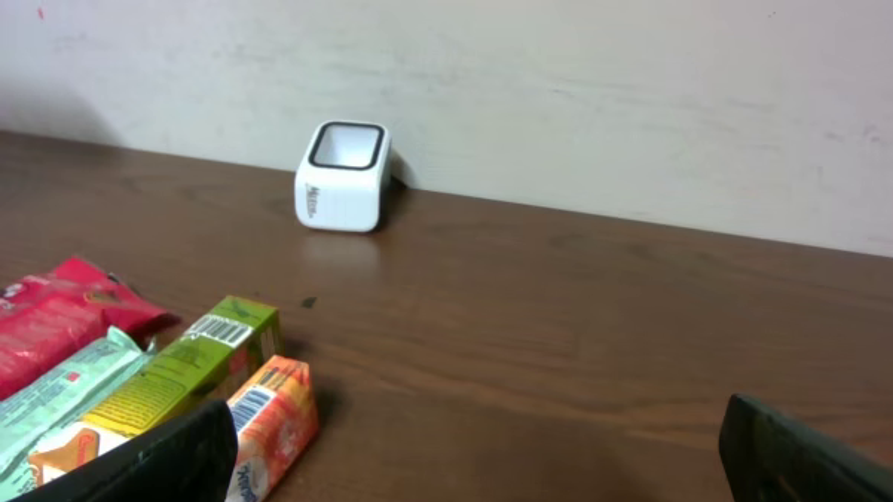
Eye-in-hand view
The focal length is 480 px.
Turned upside down, would this picture show the white scanner on the gripper's left?
Answer: no
In the camera image, if the gripper moves a little to the left, is it moving away from or toward the white scanner?
Answer: toward
